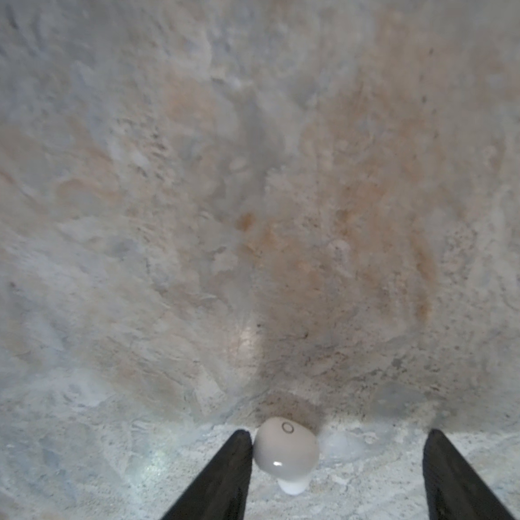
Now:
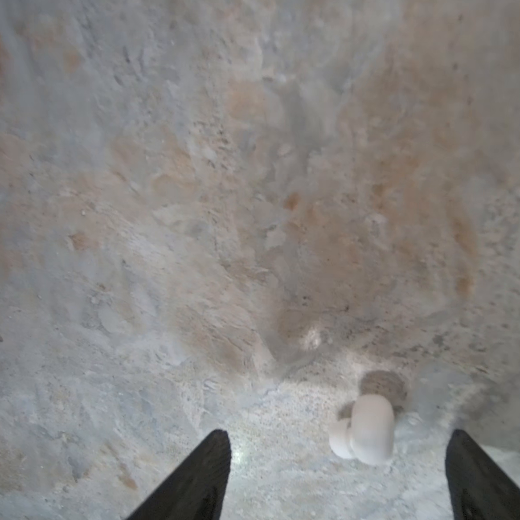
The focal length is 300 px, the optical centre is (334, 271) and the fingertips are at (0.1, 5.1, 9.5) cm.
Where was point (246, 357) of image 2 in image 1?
[187, 391]
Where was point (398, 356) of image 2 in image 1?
[357, 381]
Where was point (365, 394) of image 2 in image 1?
[323, 419]
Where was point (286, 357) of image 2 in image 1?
[236, 389]
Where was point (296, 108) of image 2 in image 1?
[253, 119]
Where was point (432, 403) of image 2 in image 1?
[389, 422]
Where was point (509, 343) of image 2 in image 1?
[460, 363]
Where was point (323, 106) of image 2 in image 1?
[284, 121]
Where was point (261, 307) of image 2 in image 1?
[207, 337]
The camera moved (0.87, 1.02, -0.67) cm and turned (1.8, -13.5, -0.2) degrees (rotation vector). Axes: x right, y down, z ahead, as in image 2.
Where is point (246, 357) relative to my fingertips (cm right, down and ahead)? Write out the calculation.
In image 1: (187, 391)
Lens distortion: small
With the camera's turn undone = (187, 391) rotated by (-1.8, 13.5, 0.2) degrees = (265, 392)
Disparity in y = 392 - 357 = 35 px
Pixels from centre = 392 - 271 = 121 px
Depth = (focal length · move down - pixels from centre · move ahead) / disparity = (300 · 1.02 - 121 · (-0.67)) / 35 = (306 - (-81.07)) / 35 = 387.07 / 35 = 11.1 cm
Right of the camera ≈ -3.2 cm
Down from the camera ≈ 3.0 cm
Offset = (right, down, depth) - fingertips = (-3.2, 3.0, 11.1) - (0.1, 5.1, 9.5) = (-3.3, -2.1, 1.6) cm
Between the fingers? no
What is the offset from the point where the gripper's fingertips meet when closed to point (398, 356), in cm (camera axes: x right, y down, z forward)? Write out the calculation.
In image 1: (357, 381)
Lens distortion: small
With the camera's turn undone = (357, 381) rotated by (-1.8, 13.5, 0.2) degrees = (431, 398)
Disparity in y = 398 - 356 = 42 px
Pixels from centre = 398 - 271 = 127 px
Depth = (focal length · move down - pixels from centre · move ahead) / disparity = (300 · 1.02 - 127 · (-0.67)) / 42 = (306 - (-85.09)) / 42 = 391.09 / 42 = 9.3 cm
Right of the camera = (x - centre x) · depth / focal length = (398 - 334) · 9.3 / 300 = 2.0 cm
Down from the camera = (y - centre y) · depth / focal length = (356 - 271) · 9.3 / 300 = 2.6 cm
Offset = (right, down, depth) - fingertips = (2.0, 2.6, 9.3) - (0.1, 5.1, 9.5) = (1.9, -2.5, -0.2) cm
Between the fingers? no
